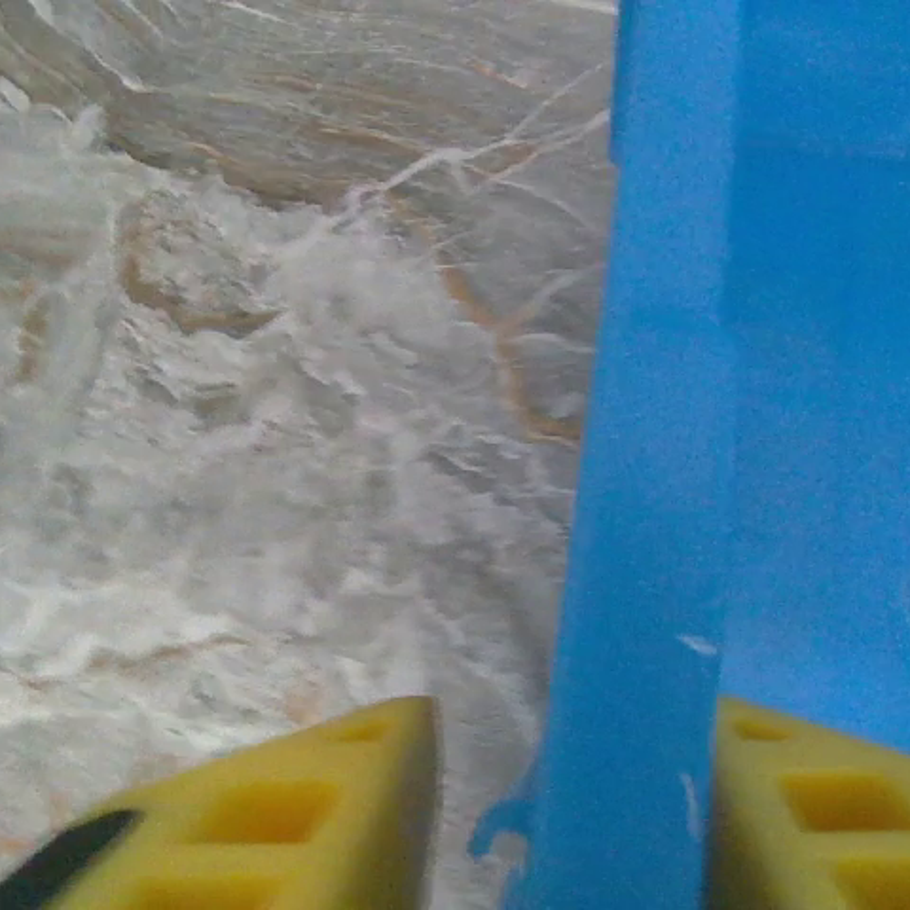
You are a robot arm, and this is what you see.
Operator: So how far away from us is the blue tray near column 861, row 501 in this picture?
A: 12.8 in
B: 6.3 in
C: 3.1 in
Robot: B
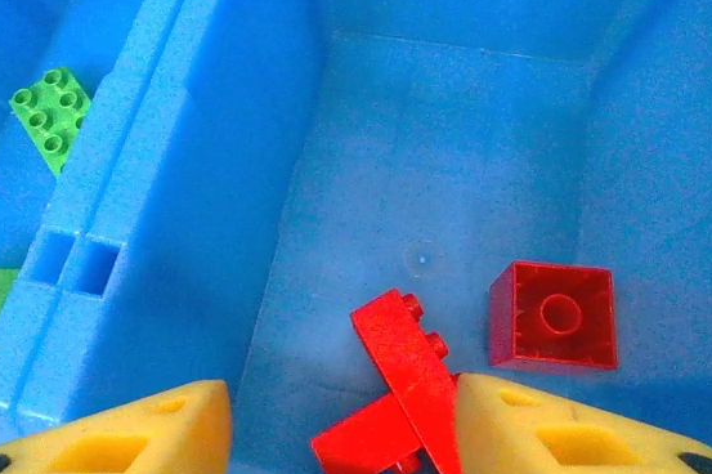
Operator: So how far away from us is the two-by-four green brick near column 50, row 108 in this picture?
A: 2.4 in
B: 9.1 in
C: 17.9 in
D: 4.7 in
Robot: B
